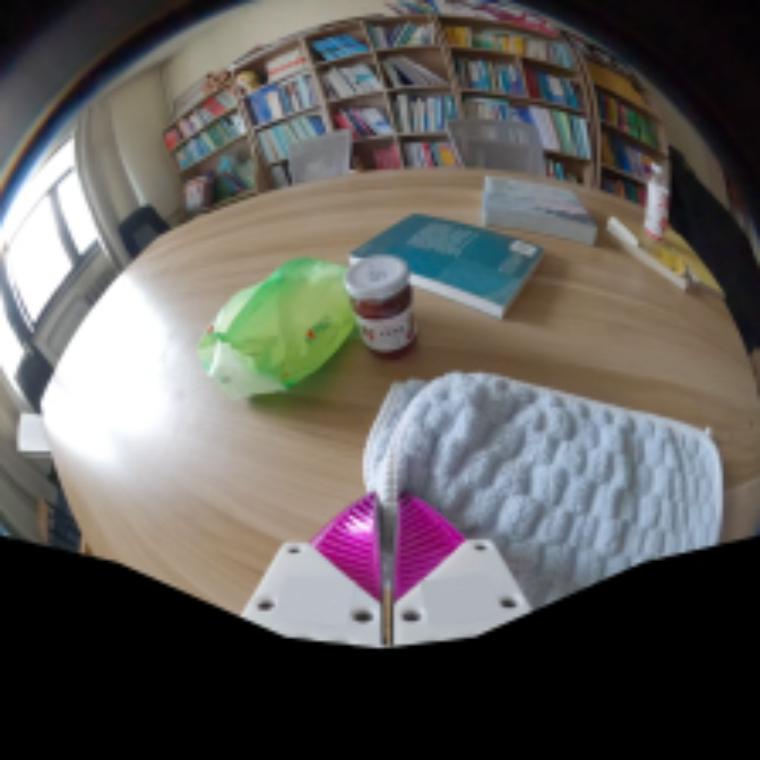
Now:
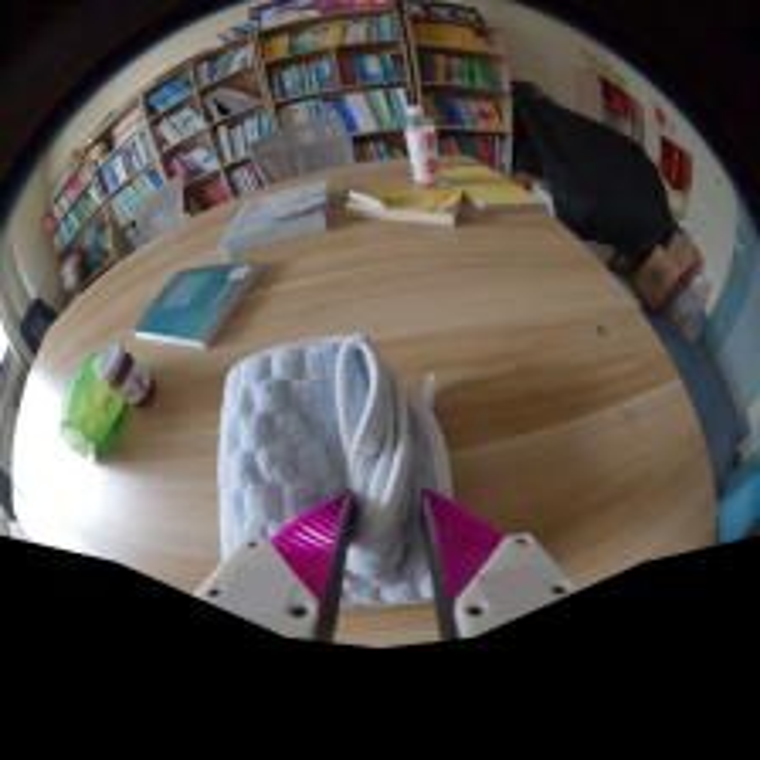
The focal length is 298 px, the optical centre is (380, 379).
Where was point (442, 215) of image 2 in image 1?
[679, 278]
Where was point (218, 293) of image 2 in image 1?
[506, 260]
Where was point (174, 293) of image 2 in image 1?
[421, 236]
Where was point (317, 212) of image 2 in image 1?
[589, 222]
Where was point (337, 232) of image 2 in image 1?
[600, 251]
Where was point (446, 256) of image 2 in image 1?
[689, 320]
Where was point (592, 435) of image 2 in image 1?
out of view
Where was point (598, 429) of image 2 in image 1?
out of view
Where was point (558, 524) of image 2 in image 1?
out of view
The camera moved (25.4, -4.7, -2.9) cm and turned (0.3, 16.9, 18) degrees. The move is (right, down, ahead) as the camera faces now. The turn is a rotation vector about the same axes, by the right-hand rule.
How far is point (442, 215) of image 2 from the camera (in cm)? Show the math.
Match in image 1: (679, 278)
Lens distortion: too large to triangulate
Depth by eye ≈ 44.3 cm
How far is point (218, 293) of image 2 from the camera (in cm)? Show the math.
Match in image 1: (506, 260)
Lens distortion: too large to triangulate
Depth by eye ≈ 40.0 cm
